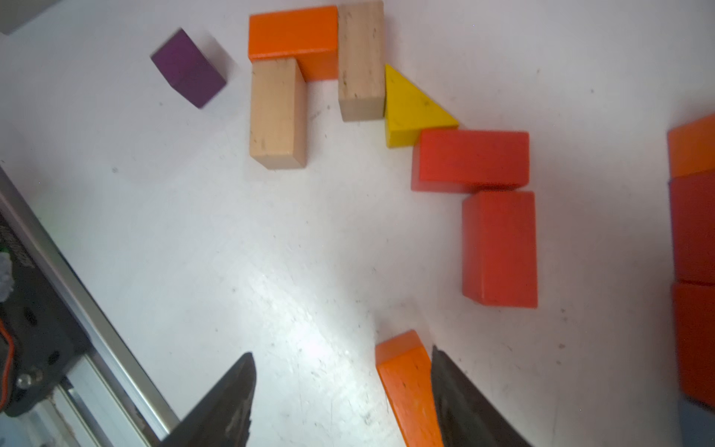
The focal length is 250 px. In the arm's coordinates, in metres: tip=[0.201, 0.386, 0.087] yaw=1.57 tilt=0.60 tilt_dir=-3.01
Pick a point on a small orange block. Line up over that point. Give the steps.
Small orange block: at (406, 383)
Going straight down, the gripper lands at: (358, 318)
Gap right in the image ~ 0.027 m
Gap up in the image ~ -0.025 m
Image right, in the arm's axes = (cos(yaw), sin(yaw)) = (cos(1.57), sin(1.57)) = (0.001, 1.000)
Image up, in the arm's axes = (-sin(yaw), cos(yaw)) = (-1.000, 0.001)
Move = gap right * image right + gap up * image up = 0.027 * (0.001, 1.000) + (-0.025) * (-1.000, 0.001) = (0.025, 0.027) m
New position = tip + move = (0.201, 0.386) + (0.025, 0.027) = (0.226, 0.413) m
Length of the move = sqrt(0.025**2 + 0.027**2) = 0.037 m
Lined up before moving (within 0.02 m)? 0.037 >= 0.02, so no
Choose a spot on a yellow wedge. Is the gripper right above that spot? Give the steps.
Yellow wedge: at (412, 108)
Going straight down, the gripper lands at: (358, 318)
Gap right in the image ~ 0.033 m
Gap up in the image ~ 0.121 m
Image right, in the arm's axes = (cos(yaw), sin(yaw)) = (cos(1.57), sin(1.57)) = (0.001, 1.000)
Image up, in the arm's axes = (-sin(yaw), cos(yaw)) = (-1.000, 0.001)
Move = gap right * image right + gap up * image up = 0.033 * (0.001, 1.000) + 0.121 * (-1.000, 0.001) = (-0.121, 0.033) m
New position = tip + move = (0.201, 0.386) + (-0.121, 0.033) = (0.080, 0.419) m
Length of the move = sqrt((-0.121)**2 + 0.033**2) = 0.125 m
Lined up (within 0.02 m)? 0.125 >= 0.02, so no
